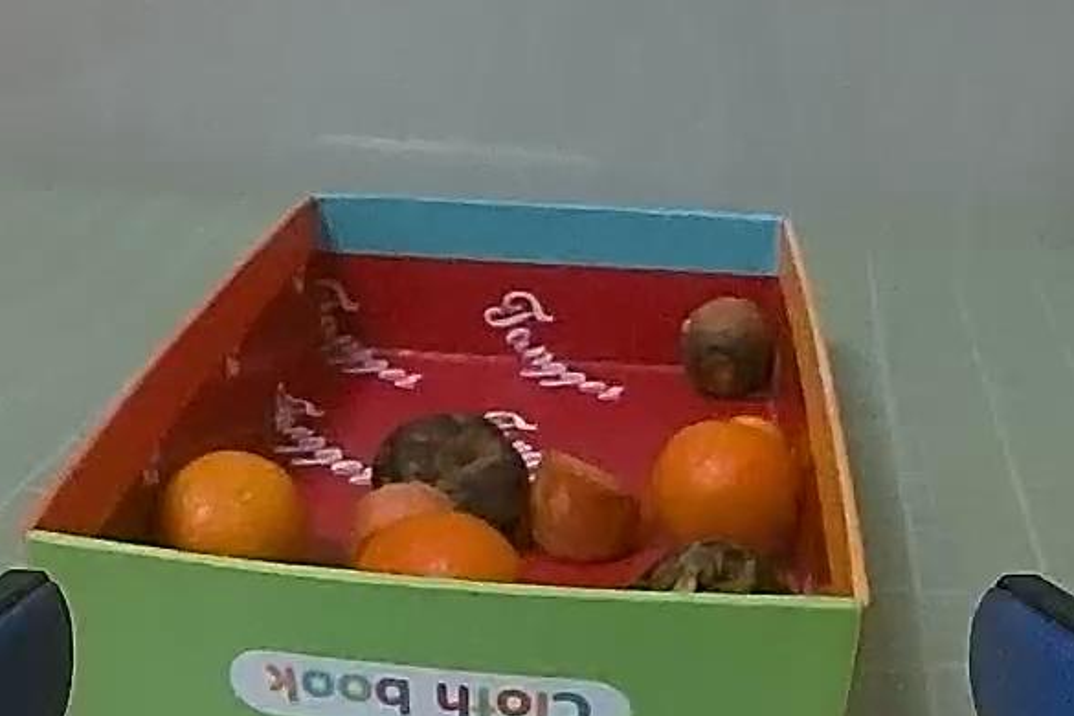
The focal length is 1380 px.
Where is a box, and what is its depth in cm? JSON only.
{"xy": [582, 698], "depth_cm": 25.5}
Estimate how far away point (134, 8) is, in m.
0.720
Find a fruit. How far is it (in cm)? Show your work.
Location: (235, 498)
Endpoints: (162, 500), (301, 507)
Span in the image = √((301 − 162)² + (507 − 500)²) = 139 px
True span ≈ 3.4 cm
Distance from the camera = focal length × true span / span in the image = 1380 × 3.4 / 139 = 33.8 cm
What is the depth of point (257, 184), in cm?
73.5
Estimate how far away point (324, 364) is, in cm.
48.1
